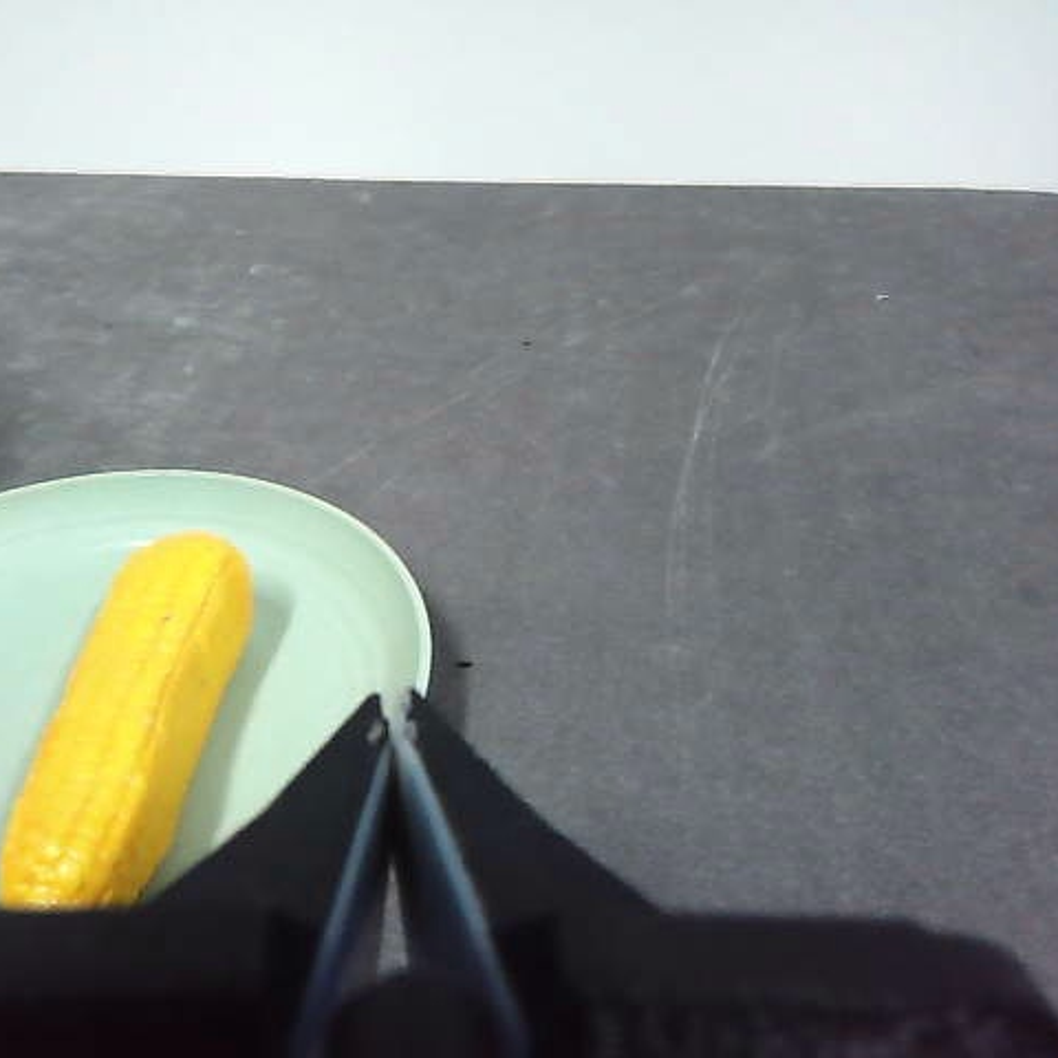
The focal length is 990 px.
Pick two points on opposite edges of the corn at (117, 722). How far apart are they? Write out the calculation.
Actual span ≈ 3.8 cm
Edge pixels: (62, 702), (200, 753)
Span in pixels = √((200 − 62)² + (753 − 702)²) = 147 px
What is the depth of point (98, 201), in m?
0.73
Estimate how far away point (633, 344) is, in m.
0.50
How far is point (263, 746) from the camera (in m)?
0.28
